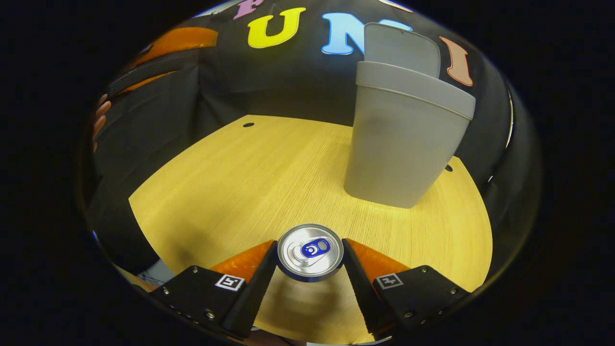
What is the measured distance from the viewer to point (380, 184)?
0.26 meters

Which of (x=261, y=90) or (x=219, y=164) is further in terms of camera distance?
(x=261, y=90)

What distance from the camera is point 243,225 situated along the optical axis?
0.24 metres

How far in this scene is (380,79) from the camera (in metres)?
0.14

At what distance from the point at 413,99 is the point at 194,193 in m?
0.47

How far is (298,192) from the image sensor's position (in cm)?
30.9

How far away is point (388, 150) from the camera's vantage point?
20.5 centimetres

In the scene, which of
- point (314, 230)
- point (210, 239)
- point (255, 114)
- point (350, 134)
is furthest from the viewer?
point (255, 114)

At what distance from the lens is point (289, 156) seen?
1.342 ft

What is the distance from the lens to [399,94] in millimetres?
140

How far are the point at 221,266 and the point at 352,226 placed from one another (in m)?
0.22

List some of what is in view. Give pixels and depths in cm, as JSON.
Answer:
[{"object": "garbage bin", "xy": [403, 144], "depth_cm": 18.7}, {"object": "desktop", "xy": [250, 178], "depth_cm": 34.2}, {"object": "pop can", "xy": [310, 252], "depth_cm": 11.9}]

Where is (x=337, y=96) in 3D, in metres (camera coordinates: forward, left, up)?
(0.527, -0.110, 0.366)

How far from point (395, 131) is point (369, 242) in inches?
7.87

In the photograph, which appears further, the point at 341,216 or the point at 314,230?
the point at 341,216

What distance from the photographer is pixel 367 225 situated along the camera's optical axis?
246mm

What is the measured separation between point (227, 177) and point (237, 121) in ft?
1.57

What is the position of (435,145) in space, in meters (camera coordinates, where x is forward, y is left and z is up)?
(0.167, -0.188, 0.054)
